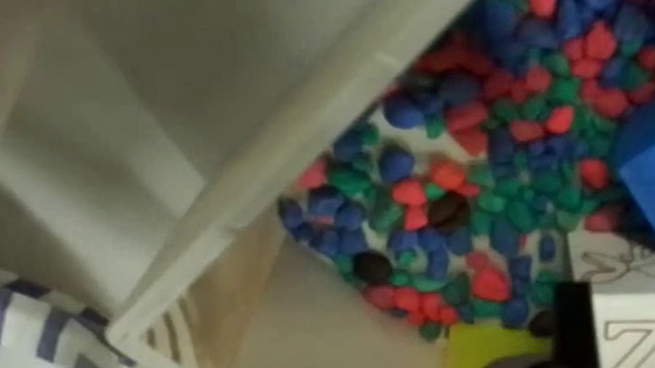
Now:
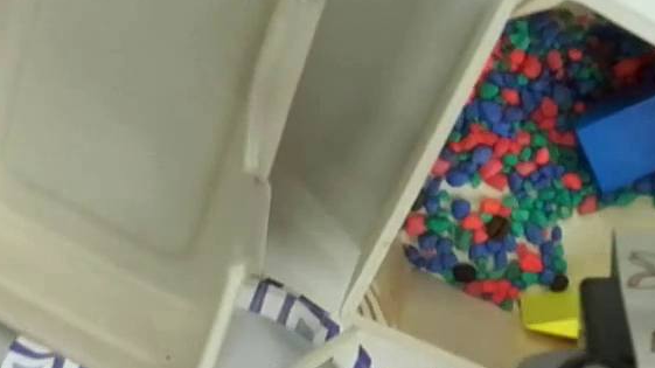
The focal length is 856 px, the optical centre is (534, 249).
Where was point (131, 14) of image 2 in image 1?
out of view
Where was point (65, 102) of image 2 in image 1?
out of view
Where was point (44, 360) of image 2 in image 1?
out of view
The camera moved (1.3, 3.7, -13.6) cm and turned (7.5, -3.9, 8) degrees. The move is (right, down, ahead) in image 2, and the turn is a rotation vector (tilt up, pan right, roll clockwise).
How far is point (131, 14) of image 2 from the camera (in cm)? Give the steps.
Match in image 1: out of view, so can't triangulate
Depth ≈ 26.8 cm
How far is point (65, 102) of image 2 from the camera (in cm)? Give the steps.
Match in image 1: out of view, so can't triangulate
Depth ≈ 28.0 cm
